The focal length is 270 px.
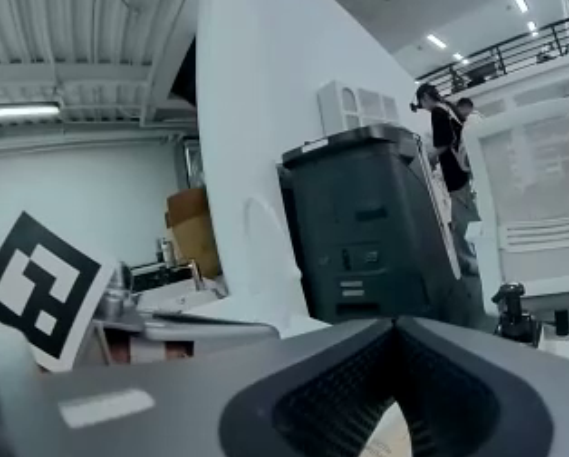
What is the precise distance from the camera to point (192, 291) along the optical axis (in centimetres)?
146.3

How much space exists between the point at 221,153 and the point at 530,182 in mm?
1039

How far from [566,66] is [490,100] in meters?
1.57

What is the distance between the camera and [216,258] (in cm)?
219.4

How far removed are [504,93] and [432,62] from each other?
2.19 metres

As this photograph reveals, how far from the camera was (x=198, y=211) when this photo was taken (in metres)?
2.15

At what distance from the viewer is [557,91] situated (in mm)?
2822

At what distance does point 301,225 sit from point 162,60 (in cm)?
225.5

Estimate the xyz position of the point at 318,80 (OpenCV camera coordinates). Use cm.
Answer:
(24.1, -137.5, 235.6)

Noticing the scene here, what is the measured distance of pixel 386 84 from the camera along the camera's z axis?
117.92 inches

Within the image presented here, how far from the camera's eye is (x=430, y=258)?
935 mm

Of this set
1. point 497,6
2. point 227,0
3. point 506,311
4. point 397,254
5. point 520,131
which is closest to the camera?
point 506,311

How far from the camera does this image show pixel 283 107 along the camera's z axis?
2.14 m

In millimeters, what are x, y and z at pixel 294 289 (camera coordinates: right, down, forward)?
(35, 252, 1175)

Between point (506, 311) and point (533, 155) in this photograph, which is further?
point (533, 155)

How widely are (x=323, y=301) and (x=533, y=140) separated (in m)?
0.98

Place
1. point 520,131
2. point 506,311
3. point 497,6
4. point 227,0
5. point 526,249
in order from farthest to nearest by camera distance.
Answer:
point 497,6
point 227,0
point 526,249
point 520,131
point 506,311

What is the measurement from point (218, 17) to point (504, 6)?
231.50 inches

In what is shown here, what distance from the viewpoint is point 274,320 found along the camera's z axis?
2.363ft

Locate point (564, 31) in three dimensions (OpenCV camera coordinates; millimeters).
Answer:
(4562, -3440, 2226)

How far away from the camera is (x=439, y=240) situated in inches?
40.43

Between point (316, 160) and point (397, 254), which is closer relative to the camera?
point (397, 254)

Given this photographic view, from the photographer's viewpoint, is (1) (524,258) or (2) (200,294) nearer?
(1) (524,258)
